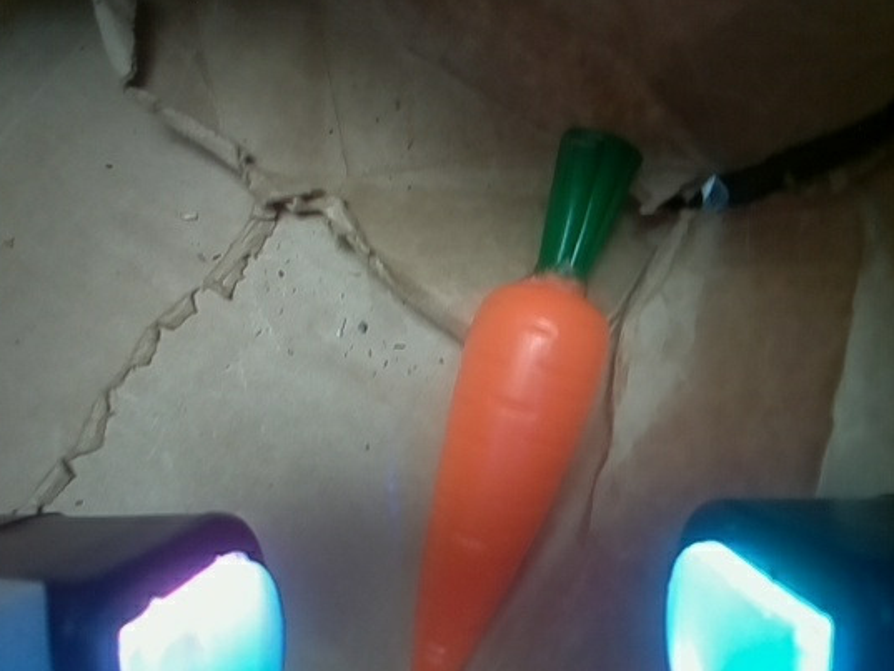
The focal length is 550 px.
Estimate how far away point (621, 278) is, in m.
0.134
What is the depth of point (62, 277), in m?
0.124
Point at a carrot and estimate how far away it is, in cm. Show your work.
Position in the image: (535, 352)
Endpoints: (451, 405), (580, 437)
Span in pixels = √((580 − 451)² + (437 − 405)²) = 133 px
Actual span ≈ 2.8 cm
Distance from the camera = focal length × actual span ÷ span in pixels = 550 × 2.8 ÷ 133 = 11.6 cm
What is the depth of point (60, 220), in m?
0.125
